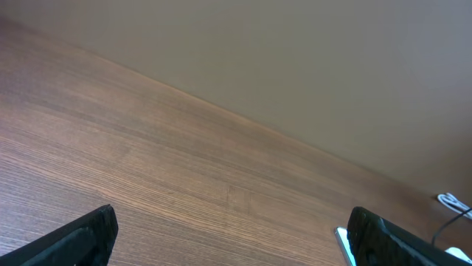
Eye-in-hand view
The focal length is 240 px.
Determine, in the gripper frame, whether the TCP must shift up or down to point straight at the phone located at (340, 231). Shift down.
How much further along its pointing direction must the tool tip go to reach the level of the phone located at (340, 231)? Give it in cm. About 21.8 cm, forward only.
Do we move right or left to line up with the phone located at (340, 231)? Going by the photo, right.
